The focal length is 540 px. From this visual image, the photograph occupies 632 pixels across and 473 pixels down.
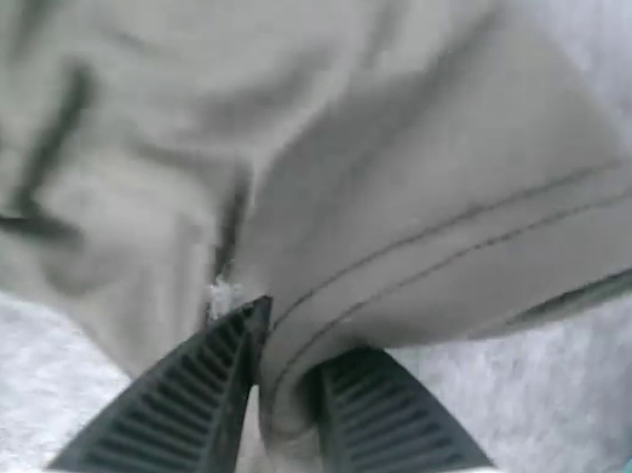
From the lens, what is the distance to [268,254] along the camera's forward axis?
0.158 metres

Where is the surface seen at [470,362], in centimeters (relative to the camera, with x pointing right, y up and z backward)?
(5.5, -4.5, -19.4)

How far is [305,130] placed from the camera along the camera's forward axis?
15.1 centimetres

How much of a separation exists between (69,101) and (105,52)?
17 mm

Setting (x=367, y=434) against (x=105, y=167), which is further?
(x=105, y=167)

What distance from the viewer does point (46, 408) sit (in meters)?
0.197

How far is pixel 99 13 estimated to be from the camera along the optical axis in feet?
0.481

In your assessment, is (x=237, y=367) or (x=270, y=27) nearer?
(x=237, y=367)

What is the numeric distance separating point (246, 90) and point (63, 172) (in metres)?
0.059

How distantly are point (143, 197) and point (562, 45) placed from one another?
0.130 m

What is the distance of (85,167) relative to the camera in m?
0.159

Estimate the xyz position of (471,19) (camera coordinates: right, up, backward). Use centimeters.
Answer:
(4.1, 5.7, -14.3)

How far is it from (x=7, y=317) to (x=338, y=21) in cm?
14.4

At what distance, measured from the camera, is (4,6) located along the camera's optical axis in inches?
5.67

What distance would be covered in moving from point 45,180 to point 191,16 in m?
0.064

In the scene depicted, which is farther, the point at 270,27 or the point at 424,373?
the point at 424,373

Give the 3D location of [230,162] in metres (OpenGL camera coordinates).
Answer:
(-0.024, 0.021, -0.156)

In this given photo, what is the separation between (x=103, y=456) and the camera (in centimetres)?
8.1

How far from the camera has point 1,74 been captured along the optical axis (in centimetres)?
15.0

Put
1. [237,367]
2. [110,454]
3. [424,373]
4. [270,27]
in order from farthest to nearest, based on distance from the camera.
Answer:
[424,373] > [270,27] > [237,367] > [110,454]

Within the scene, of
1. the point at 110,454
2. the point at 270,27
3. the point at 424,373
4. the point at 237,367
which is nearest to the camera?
the point at 110,454

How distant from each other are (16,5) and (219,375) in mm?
114

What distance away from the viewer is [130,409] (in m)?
0.090
